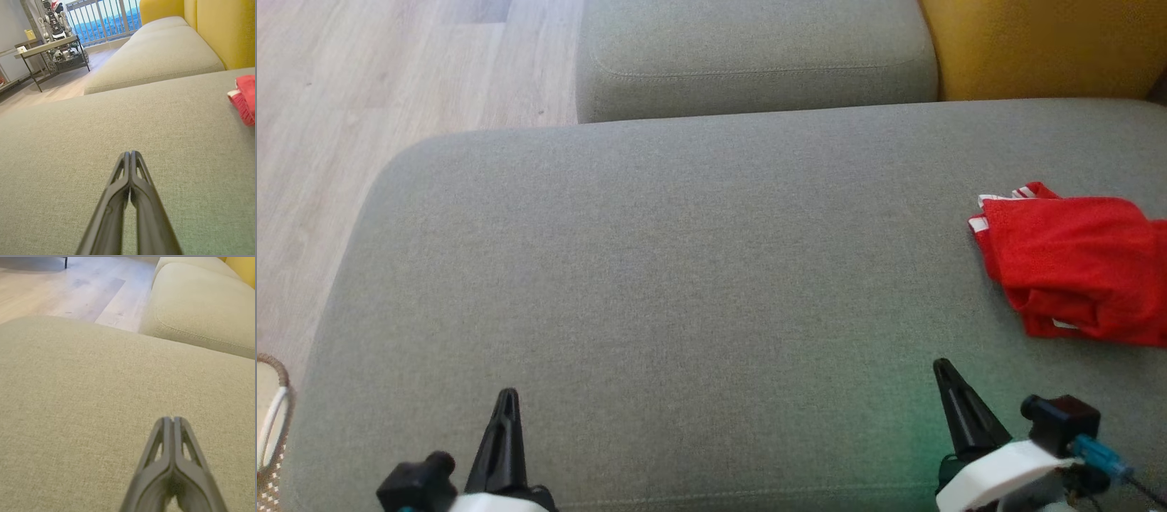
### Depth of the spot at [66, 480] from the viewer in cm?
Along the camera's viewing axis, the spot at [66, 480] is 22.4 centimetres out.

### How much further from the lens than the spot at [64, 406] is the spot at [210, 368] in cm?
In this image, the spot at [210, 368] is behind the spot at [64, 406] by roughly 12.5 centimetres.

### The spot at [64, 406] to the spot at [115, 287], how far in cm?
The real-world distance between the spot at [64, 406] and the spot at [115, 287] is approximately 209.1 centimetres.

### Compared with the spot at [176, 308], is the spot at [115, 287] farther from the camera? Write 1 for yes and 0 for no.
1

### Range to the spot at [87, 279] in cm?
Looking through the camera, the spot at [87, 279] is about 225.0 centimetres away.

